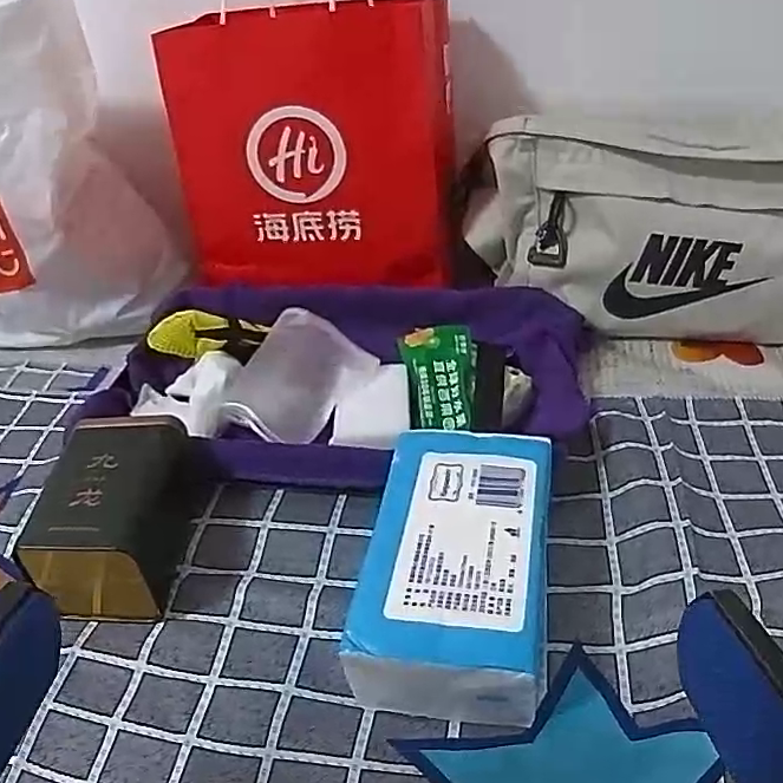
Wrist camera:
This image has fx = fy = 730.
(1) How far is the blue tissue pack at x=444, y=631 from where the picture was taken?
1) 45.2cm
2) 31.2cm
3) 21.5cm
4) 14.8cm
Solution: 2) 31.2cm
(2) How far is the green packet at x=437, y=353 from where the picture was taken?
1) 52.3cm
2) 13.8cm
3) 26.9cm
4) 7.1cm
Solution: 1) 52.3cm
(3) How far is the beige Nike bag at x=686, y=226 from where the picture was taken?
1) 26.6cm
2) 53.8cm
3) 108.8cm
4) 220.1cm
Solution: 2) 53.8cm
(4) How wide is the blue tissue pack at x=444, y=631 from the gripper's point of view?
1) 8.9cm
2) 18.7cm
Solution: 1) 8.9cm
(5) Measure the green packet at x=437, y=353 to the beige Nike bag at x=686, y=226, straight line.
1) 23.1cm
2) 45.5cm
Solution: 1) 23.1cm
